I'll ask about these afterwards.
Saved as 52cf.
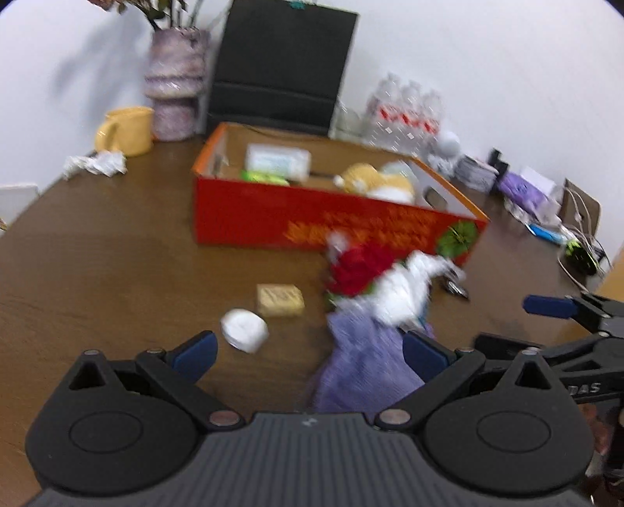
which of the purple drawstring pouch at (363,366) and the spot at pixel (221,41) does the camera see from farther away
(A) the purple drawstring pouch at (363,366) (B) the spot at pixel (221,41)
B
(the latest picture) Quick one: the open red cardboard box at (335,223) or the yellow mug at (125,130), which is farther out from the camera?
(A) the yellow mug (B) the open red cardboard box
A
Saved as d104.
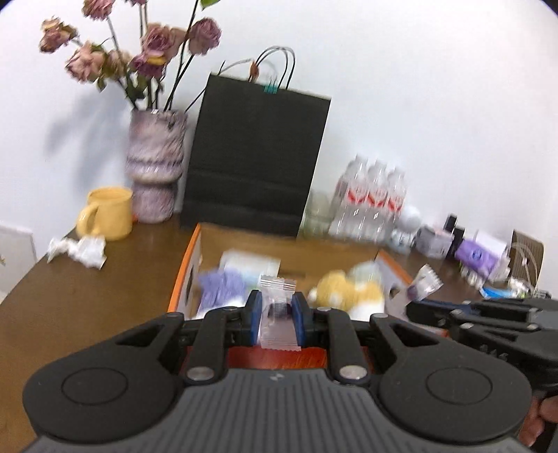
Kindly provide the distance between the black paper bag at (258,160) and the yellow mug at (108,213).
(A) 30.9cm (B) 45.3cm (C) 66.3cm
A
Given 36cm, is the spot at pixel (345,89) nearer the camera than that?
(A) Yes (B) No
B
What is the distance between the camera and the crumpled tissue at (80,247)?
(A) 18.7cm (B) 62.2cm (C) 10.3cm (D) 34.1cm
D
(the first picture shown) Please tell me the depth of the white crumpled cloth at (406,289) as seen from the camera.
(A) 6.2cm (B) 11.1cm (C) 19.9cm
C
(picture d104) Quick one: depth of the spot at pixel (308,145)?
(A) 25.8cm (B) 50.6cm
B
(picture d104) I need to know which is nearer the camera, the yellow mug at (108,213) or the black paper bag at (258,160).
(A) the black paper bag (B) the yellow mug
B
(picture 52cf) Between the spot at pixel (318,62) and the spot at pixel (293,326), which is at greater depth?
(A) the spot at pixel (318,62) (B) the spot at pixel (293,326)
A
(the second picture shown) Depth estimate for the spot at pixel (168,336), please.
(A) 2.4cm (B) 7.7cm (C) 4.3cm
B
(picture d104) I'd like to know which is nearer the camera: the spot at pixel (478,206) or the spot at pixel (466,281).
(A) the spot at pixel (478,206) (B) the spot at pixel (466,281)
B
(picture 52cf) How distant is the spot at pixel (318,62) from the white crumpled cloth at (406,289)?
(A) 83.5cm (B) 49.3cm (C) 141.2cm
B
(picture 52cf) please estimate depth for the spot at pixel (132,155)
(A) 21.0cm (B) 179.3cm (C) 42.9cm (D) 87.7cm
C
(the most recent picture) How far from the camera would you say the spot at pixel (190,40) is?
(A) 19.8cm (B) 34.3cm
B
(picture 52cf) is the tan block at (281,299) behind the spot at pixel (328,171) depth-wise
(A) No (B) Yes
A
